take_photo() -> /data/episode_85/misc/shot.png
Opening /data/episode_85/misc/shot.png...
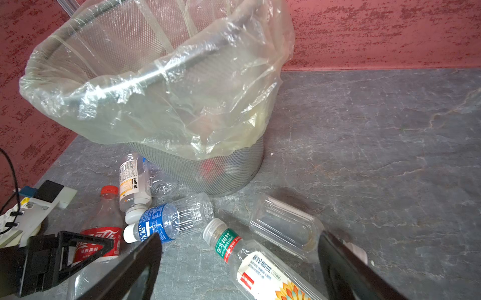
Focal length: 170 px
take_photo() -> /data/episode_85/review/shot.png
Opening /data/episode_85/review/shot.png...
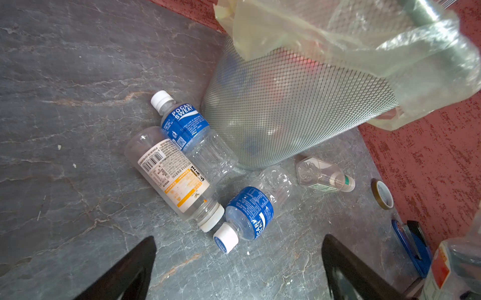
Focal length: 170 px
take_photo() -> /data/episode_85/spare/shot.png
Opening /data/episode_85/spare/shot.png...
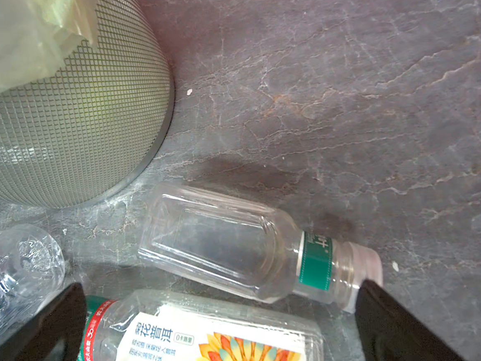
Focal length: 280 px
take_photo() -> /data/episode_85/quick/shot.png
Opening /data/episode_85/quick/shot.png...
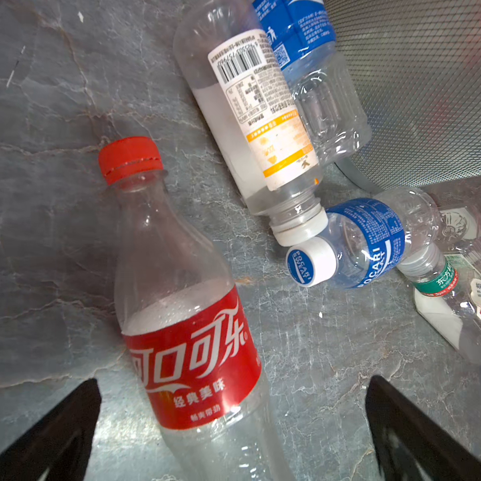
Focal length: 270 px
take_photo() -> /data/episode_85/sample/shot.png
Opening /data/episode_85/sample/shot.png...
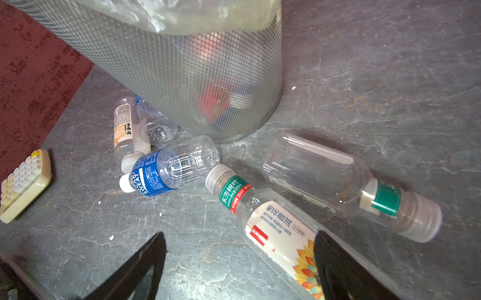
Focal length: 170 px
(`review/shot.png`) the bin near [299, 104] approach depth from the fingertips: 0.126m
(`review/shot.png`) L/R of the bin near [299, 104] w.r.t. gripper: right
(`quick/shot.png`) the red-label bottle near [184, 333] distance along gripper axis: 0.029m
